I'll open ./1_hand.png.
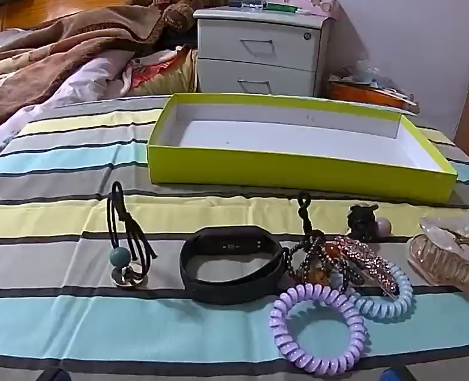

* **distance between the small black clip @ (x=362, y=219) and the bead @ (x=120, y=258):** 16.9 cm
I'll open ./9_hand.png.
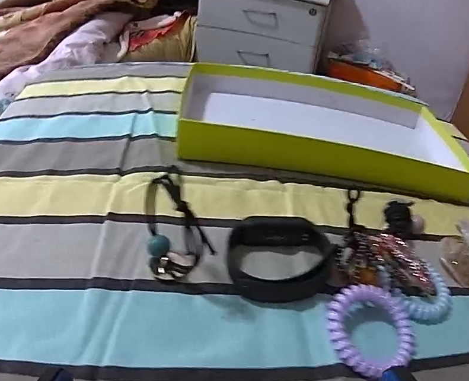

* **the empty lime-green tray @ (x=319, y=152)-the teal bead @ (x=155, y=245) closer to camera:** the teal bead
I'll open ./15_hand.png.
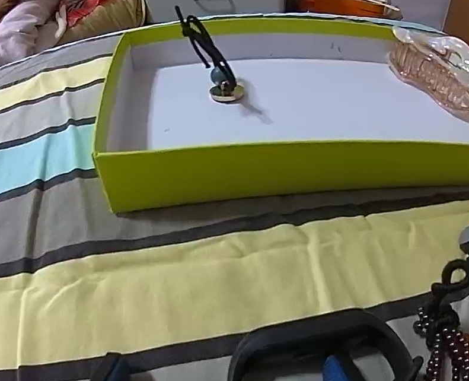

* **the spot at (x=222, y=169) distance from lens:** 14.9 cm
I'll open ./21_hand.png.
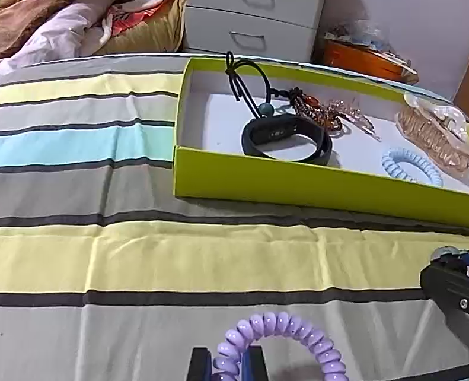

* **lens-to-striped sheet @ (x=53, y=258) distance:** 17.0 cm
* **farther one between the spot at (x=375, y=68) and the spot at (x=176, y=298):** the spot at (x=375, y=68)
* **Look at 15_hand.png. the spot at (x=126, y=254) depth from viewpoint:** 14.6 cm
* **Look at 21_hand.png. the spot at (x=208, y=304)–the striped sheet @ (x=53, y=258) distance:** 8.5 cm
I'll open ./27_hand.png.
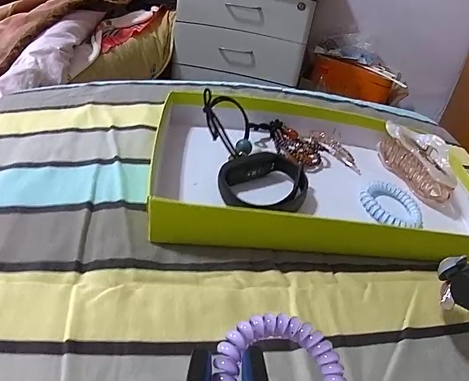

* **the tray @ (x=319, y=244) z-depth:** 22.2 cm
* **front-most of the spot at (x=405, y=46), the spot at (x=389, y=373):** the spot at (x=389, y=373)
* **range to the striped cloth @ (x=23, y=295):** 17.2 cm
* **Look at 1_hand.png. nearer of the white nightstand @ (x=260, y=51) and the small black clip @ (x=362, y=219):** the small black clip
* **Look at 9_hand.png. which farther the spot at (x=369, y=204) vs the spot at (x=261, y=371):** the spot at (x=369, y=204)
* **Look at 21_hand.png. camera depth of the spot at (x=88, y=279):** 16.3 cm
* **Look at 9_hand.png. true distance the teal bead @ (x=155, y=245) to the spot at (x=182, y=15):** 113.9 cm
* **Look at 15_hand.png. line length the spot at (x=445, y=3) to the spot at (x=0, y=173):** 154.7 cm
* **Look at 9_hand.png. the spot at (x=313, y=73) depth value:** 112.4 cm
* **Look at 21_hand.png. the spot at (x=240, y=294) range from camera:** 17.0 cm
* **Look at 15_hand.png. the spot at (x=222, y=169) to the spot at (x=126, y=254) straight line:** 5.3 cm
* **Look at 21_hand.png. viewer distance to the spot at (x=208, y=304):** 16.3 cm
